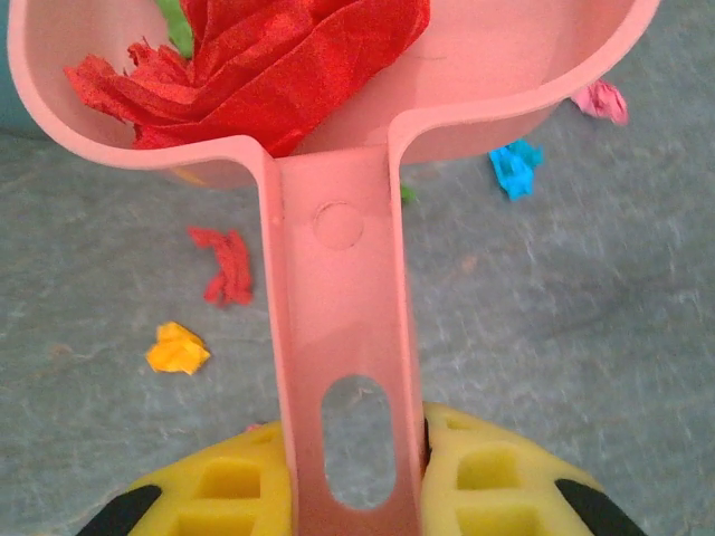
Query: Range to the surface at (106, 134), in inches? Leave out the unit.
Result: 4.1
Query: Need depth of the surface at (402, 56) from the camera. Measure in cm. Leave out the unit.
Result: 11.6
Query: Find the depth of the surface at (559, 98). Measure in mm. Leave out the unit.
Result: 75
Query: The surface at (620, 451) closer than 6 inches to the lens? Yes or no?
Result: No.
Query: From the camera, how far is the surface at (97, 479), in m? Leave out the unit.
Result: 0.363
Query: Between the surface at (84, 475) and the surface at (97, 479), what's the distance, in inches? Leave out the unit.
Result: 0.5
